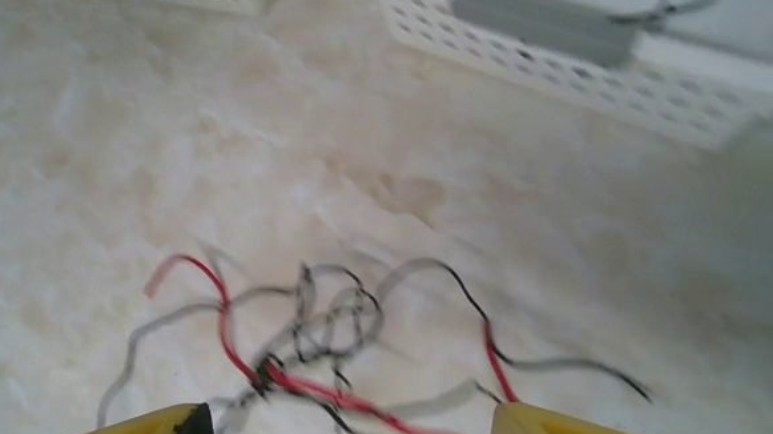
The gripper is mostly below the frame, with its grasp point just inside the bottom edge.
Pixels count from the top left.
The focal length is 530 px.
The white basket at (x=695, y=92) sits 21.9cm from the gripper's fingertips.
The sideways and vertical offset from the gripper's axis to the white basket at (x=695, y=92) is 14.9cm to the right and 3.0cm up.
